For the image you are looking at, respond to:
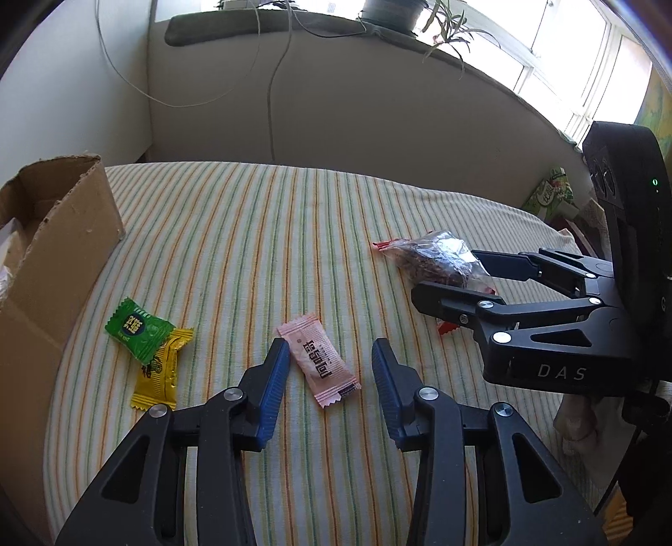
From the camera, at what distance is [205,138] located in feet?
1.538

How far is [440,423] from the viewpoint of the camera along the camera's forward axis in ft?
0.197

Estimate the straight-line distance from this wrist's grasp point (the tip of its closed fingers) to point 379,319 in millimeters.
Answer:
35

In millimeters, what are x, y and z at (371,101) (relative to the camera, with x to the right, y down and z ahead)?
(84, -374, 445)

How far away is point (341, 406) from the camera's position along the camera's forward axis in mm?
113

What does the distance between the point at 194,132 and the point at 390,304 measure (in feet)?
1.864

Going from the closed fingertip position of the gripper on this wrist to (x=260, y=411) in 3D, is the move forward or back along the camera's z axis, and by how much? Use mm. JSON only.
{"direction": "back", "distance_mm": 63}

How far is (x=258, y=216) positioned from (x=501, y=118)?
69.0 centimetres

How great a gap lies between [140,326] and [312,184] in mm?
171

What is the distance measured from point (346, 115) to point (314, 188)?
1.241 feet

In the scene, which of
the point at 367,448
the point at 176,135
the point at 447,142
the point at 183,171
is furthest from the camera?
the point at 447,142

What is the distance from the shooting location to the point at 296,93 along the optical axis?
42.0 centimetres

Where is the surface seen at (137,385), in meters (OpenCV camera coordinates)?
(-0.094, 0.052, 0.092)

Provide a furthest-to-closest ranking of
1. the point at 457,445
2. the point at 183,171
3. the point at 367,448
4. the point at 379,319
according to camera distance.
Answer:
1. the point at 183,171
2. the point at 379,319
3. the point at 367,448
4. the point at 457,445

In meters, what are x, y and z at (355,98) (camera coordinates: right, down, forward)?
(0.052, -0.374, 0.440)

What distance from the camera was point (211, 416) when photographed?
2.39 inches

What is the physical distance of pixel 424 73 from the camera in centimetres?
39.3

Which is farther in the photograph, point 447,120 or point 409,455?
point 447,120

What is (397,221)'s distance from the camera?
20.6 centimetres

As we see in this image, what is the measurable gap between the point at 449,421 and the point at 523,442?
0.083 feet

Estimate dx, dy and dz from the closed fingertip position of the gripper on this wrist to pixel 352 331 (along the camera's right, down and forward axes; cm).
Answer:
(1.2, -0.6, 0.8)

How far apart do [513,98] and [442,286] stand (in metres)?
0.695

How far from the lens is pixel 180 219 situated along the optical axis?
16.1 centimetres

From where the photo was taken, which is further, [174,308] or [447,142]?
[447,142]

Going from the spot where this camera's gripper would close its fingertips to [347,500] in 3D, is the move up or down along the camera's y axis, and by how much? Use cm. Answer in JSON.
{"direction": "down", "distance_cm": 6.4}

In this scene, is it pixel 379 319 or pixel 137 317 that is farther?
pixel 379 319

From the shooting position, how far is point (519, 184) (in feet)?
2.115
